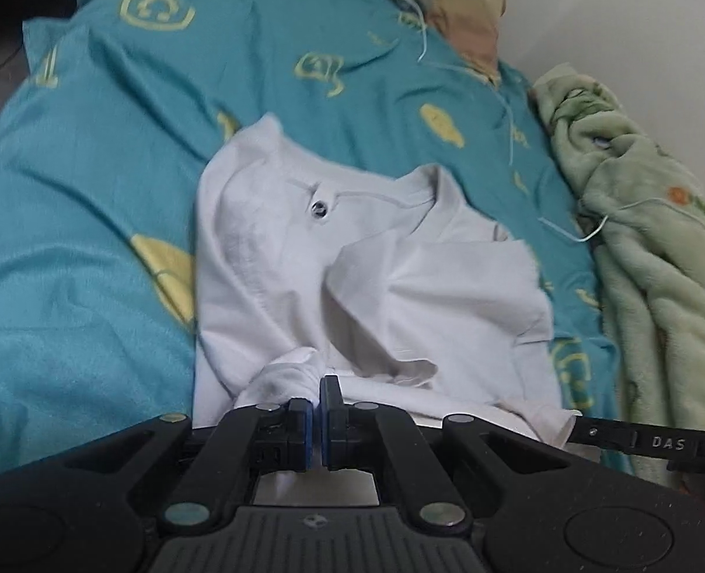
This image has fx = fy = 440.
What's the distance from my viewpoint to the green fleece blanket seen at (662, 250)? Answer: About 51.4 centimeters.
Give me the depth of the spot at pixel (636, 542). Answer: 4.7 centimeters from the camera.
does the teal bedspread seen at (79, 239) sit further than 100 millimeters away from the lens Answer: yes
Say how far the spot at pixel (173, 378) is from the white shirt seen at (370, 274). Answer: Around 11.5 centimeters, point to point.
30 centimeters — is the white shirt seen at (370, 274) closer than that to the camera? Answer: yes
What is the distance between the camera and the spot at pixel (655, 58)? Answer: Around 86.4 centimeters.
